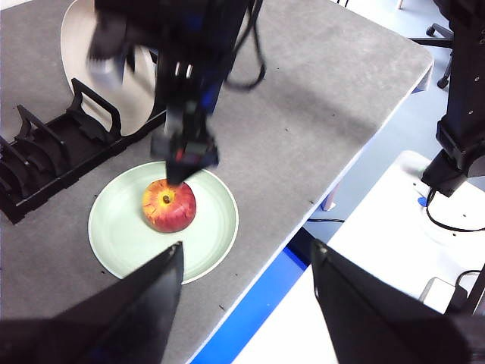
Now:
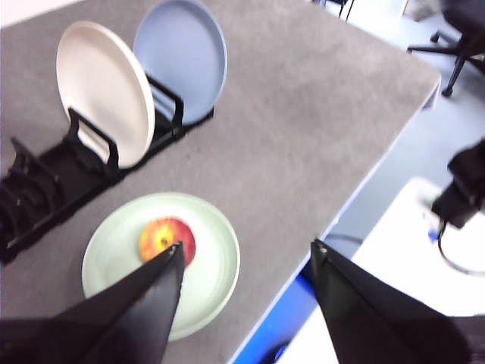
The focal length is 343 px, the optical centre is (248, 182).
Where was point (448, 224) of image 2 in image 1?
[436, 193]
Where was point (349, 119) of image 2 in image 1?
[344, 96]
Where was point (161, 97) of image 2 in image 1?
hidden
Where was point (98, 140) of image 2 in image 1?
[101, 111]
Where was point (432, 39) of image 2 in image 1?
[428, 33]
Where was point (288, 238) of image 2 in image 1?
[284, 203]
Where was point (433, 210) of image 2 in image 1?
[422, 180]
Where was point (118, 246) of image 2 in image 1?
[122, 208]
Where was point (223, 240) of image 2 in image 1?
[223, 203]
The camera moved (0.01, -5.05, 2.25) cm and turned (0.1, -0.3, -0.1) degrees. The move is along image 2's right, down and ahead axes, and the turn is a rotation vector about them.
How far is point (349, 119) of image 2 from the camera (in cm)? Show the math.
Match in image 1: (344, 96)
Lens distortion: small
With the camera's turn undone = (344, 96) rotated by (-0.1, 0.3, 0.1) degrees = (346, 97)
Disparity in y = 97 − 119 = -22 px
Pixels from centre = 97 − 182 = -85 px
Depth = (focal length × move down − pixels from centre × move ahead) / disparity = (343 × (-5.05) − (-85) × 2.25) / (-22) = (-1732.15 − (-191.25)) / (-22) = -1540.9 / (-22) = 70.0 cm
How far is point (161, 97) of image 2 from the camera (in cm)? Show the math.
Match in image 1: hidden, so can't triangulate
Depth ≈ 61.9 cm
